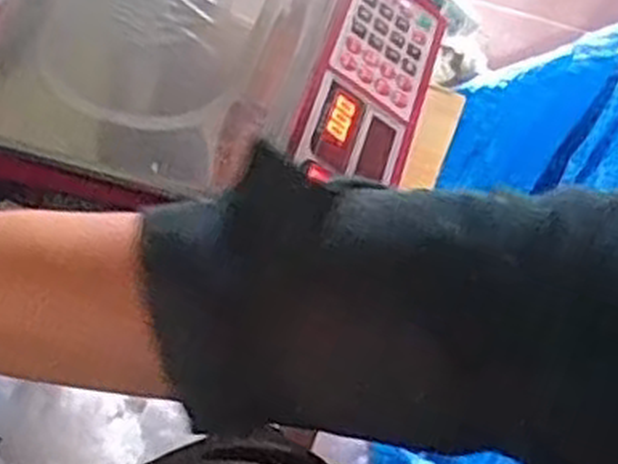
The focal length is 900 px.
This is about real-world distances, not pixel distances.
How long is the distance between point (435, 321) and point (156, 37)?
0.410 metres

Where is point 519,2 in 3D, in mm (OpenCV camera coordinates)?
(328, -359, 1532)

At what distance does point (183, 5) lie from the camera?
66.1cm

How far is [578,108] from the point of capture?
3.993 ft

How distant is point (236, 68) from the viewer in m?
0.649

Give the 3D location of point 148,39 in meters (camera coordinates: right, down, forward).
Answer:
(-0.115, -0.135, 0.645)

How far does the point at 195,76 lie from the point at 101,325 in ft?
1.230

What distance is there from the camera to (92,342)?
294 mm

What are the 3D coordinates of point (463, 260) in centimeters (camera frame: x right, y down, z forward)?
(4.9, 1.0, 30.2)

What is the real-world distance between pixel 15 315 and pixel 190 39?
0.395 m

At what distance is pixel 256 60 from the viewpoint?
65.7 cm

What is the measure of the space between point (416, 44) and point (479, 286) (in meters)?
0.482

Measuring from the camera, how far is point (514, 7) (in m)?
1.527

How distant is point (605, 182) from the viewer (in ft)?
3.769

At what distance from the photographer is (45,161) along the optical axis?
58.3cm

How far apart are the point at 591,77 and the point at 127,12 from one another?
0.797 m

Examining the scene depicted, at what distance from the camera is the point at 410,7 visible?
2.519 feet
